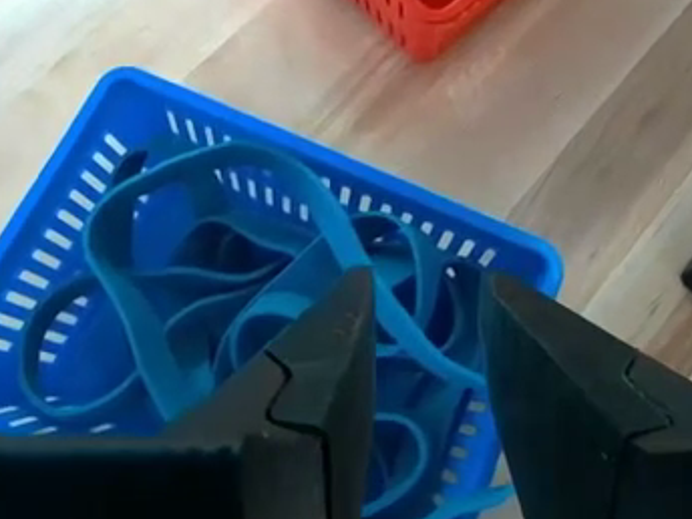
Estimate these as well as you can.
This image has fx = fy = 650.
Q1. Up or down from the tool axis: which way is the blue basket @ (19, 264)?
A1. down

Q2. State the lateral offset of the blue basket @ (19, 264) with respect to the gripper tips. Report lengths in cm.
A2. left 11.2

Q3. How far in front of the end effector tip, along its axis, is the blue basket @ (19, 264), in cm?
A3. 7.5

